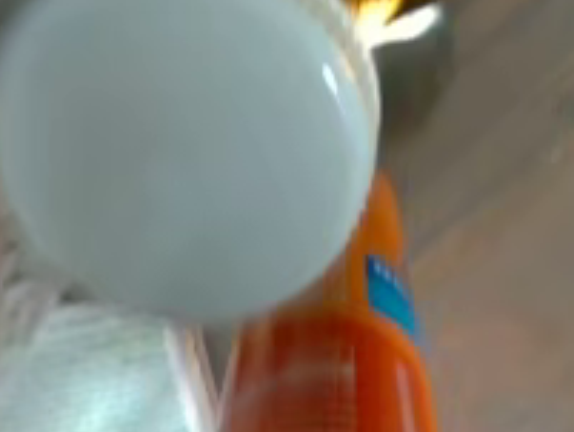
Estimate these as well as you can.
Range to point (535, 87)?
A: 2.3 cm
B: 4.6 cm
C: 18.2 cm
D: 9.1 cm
C

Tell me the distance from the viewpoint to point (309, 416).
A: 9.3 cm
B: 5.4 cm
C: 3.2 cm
A

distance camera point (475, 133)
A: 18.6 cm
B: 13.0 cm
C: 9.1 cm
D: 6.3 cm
A

